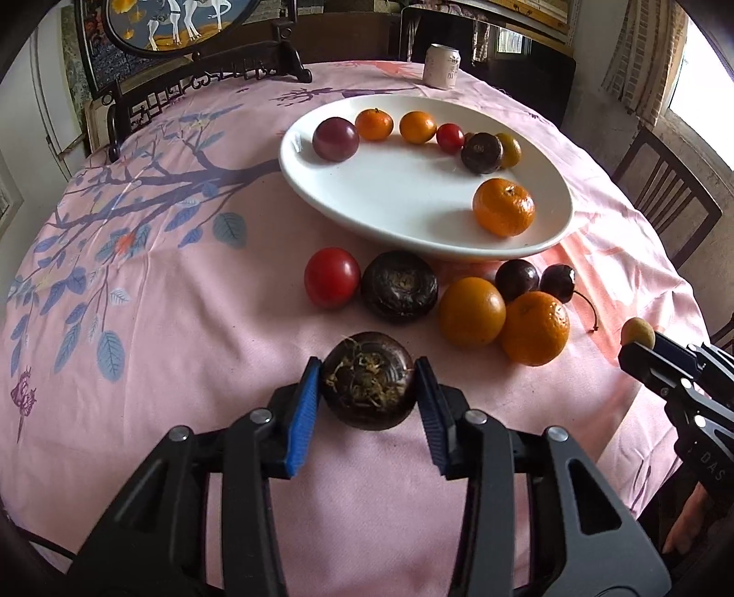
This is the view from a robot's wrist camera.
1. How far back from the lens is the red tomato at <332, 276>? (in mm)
142 mm.
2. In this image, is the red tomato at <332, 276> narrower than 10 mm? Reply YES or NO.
NO.
